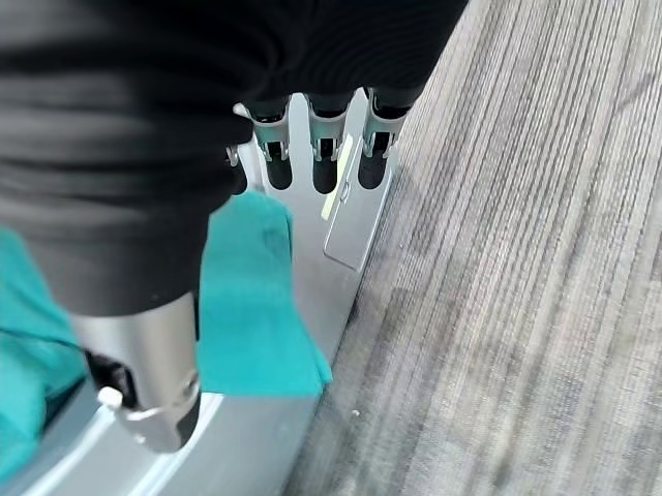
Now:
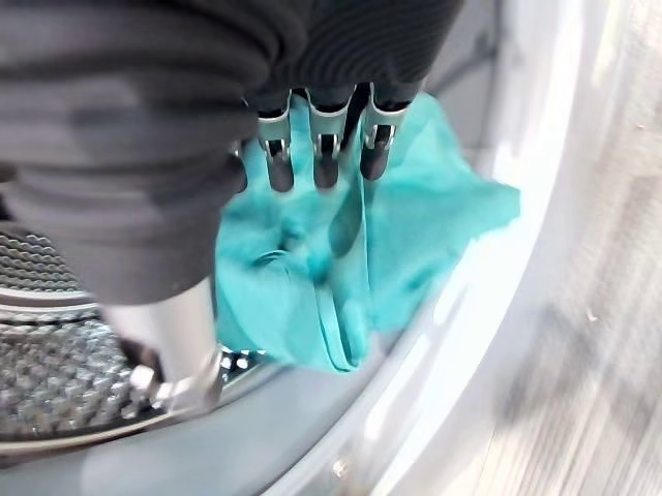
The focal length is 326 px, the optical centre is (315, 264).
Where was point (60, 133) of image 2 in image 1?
on the gripper
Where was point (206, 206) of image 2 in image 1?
on the gripper
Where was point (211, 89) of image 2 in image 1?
on the gripper
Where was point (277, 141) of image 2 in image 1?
on the gripper
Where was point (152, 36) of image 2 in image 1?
on the gripper
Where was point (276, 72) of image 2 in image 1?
on the gripper
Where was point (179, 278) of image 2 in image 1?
on the gripper
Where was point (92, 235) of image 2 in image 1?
on the gripper
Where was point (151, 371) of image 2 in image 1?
on the gripper
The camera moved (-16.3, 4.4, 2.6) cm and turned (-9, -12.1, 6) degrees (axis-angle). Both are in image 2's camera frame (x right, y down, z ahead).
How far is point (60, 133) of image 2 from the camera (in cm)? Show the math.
Match in image 1: it moves with the camera, so can't triangulate
Depth by eye: about 4.5 cm
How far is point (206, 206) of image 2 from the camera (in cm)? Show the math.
Match in image 1: it moves with the camera, so can't triangulate
Depth by eye: about 6.3 cm
